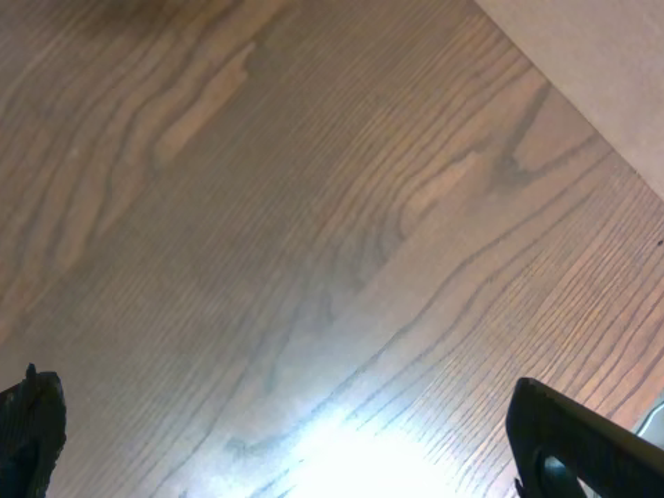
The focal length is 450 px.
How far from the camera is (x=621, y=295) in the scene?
1.388 feet

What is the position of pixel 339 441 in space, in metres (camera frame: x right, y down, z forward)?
(0.005, 0.156, 0.366)

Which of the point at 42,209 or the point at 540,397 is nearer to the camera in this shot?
the point at 540,397

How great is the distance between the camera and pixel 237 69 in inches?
13.51

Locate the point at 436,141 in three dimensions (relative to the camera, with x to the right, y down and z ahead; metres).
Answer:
(0.085, -0.089, 0.381)

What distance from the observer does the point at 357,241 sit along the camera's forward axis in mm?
367

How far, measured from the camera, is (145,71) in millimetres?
327

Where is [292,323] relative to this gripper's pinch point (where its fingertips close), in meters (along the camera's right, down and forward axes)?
(-0.022, 0.024, 0.261)

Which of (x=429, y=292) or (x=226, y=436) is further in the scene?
(x=429, y=292)

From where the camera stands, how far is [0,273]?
306 mm

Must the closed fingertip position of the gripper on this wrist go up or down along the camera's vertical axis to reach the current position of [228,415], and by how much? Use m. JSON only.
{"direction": "down", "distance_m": 0.096}

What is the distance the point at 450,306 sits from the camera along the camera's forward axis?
1.267ft

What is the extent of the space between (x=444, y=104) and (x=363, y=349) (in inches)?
8.38

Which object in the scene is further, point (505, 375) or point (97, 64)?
point (505, 375)

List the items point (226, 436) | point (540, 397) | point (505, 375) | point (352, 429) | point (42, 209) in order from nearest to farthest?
1. point (540, 397)
2. point (42, 209)
3. point (226, 436)
4. point (352, 429)
5. point (505, 375)

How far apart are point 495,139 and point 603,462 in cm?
35.7

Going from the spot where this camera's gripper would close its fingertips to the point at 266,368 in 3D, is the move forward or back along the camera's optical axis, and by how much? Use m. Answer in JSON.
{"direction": "forward", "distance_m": 0.257}

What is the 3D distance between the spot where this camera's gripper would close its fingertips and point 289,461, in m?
0.30

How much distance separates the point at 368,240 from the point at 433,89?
0.14 meters

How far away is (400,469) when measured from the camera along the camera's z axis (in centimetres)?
37.9

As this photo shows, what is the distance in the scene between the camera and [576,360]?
0.41m

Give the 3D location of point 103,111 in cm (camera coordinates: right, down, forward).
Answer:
(-17.3, -10.4, 32.1)

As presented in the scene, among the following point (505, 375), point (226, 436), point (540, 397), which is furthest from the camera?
point (505, 375)

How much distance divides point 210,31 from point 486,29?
22.9cm

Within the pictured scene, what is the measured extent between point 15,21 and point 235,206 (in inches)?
8.33

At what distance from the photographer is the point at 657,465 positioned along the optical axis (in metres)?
0.07

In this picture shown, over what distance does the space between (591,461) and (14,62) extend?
0.40 metres
